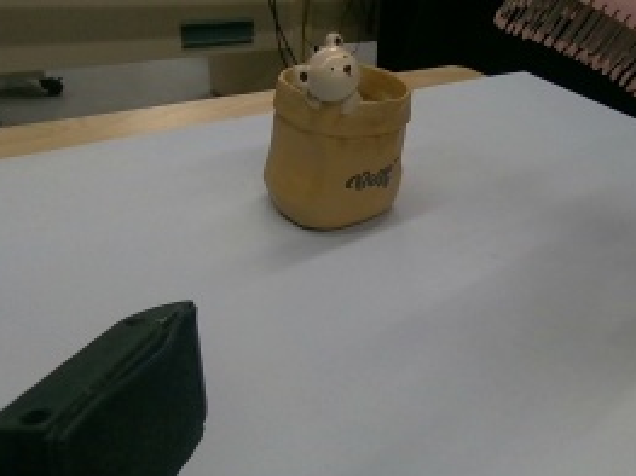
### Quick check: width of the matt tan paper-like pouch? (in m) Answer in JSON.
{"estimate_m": 0.074}

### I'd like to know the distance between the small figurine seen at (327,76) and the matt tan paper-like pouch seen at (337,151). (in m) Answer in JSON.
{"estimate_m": 0.042}

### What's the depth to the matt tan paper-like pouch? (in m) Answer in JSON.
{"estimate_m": 0.284}

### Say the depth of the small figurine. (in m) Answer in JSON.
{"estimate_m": 0.253}

